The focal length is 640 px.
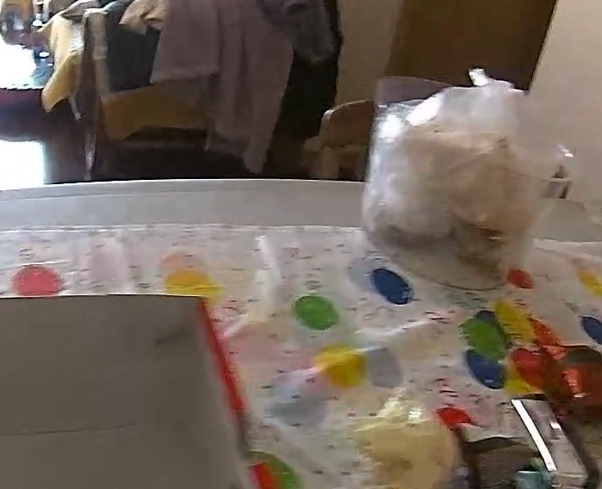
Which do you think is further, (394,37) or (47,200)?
(394,37)

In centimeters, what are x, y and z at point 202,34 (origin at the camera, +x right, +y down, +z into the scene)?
(-27.0, -63.8, 187.2)

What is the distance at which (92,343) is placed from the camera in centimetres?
34.8

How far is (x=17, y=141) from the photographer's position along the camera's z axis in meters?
2.334

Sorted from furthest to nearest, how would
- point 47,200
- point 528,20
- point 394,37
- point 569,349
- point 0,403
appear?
1. point 528,20
2. point 394,37
3. point 47,200
4. point 569,349
5. point 0,403

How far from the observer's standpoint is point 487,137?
555mm

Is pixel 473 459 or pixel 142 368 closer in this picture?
pixel 142 368

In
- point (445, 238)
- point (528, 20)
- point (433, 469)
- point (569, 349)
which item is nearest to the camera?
point (433, 469)

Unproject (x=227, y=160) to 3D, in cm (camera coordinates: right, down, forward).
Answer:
(-24.0, -28.5, 217.2)

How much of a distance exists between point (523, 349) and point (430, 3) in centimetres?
207.4

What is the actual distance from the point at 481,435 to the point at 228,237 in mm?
308

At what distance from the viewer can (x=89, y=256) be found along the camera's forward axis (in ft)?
1.779

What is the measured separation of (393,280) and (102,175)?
1.706m

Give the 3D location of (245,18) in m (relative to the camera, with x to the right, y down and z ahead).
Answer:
(-0.141, -0.693, 1.894)

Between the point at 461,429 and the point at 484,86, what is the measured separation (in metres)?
0.330

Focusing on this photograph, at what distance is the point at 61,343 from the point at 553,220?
2.396 feet

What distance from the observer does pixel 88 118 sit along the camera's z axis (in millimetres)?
2072

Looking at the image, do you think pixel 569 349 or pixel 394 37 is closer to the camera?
pixel 569 349

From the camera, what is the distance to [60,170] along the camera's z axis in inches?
86.82

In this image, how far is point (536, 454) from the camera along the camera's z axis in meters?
0.414

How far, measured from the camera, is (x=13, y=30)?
11.164ft

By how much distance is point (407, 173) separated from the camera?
2.069 feet

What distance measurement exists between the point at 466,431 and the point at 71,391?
26.5 cm
